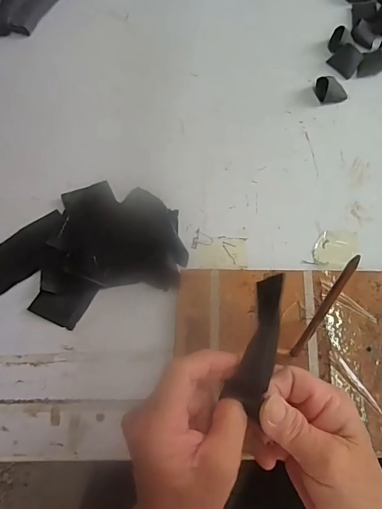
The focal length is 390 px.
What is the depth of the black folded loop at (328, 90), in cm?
52.2
